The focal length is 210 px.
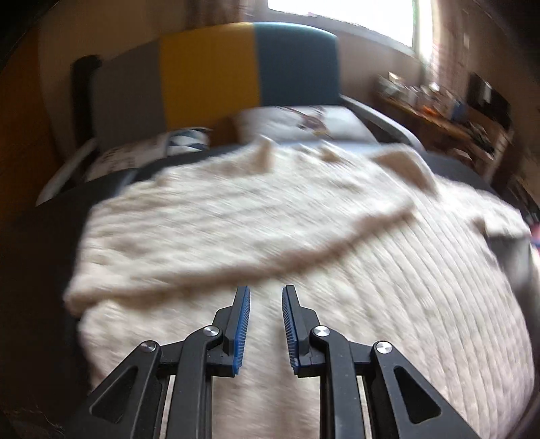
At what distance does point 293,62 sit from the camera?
0.626m

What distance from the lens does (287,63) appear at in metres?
0.625

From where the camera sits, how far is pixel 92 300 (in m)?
0.114

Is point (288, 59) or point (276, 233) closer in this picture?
point (276, 233)

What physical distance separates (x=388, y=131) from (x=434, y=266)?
613 mm

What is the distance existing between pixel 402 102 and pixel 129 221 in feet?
4.445

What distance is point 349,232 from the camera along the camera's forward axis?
17.1 cm

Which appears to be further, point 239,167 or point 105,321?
point 239,167

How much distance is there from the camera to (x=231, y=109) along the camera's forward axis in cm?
71.1

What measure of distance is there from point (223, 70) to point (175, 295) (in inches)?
32.60

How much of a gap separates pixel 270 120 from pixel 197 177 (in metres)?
0.502

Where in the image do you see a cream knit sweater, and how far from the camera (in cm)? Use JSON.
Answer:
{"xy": [270, 220], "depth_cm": 17.9}

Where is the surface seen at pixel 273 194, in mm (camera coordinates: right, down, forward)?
(7, -40, 204)

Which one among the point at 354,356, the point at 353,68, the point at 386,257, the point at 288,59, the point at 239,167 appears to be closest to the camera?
the point at 354,356

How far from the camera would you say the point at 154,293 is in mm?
133

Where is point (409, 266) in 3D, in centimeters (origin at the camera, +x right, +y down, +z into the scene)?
(12.9, 2.9, 15.5)

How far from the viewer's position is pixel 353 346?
7.1 cm

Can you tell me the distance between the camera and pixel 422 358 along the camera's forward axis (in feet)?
0.321
